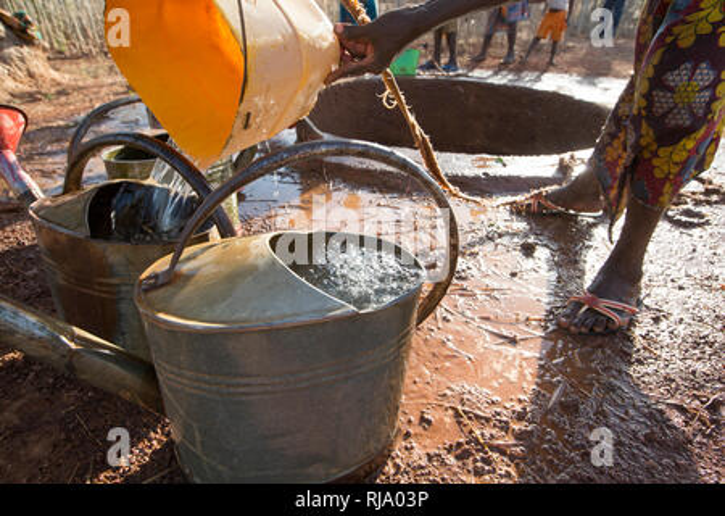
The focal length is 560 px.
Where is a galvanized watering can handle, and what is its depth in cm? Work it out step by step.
Position in the image: (323, 153)
Endpoints: (203, 202), (451, 208)
Apparent size = √((451 − 203)² + (208 − 202)²) = 248 px
Real size ≈ 32.0 cm
Distance from the camera = focal length × real size ÷ apparent size = 560 × 32.0 ÷ 248 = 72.3 cm
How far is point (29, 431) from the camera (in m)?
0.915
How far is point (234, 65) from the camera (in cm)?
68.7
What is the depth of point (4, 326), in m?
0.768
